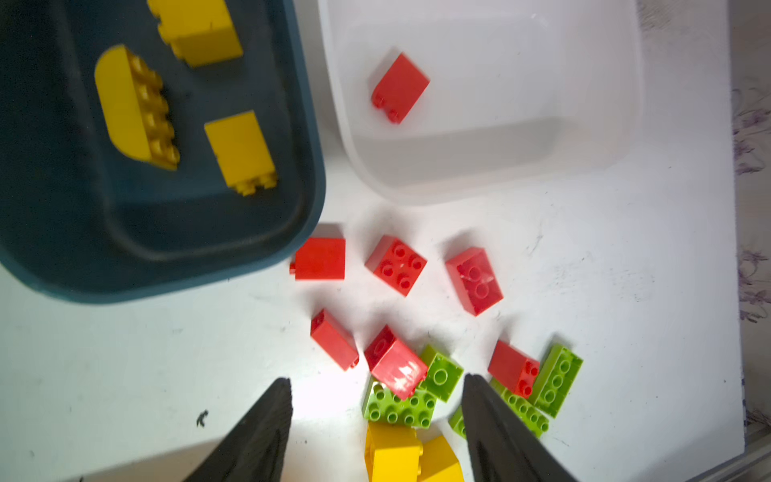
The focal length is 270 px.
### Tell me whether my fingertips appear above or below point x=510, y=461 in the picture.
above

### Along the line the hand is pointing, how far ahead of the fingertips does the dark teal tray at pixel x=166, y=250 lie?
~11.0 cm

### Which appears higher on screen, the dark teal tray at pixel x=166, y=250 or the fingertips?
the dark teal tray at pixel x=166, y=250

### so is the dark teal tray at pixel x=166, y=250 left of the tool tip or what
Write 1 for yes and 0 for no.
1

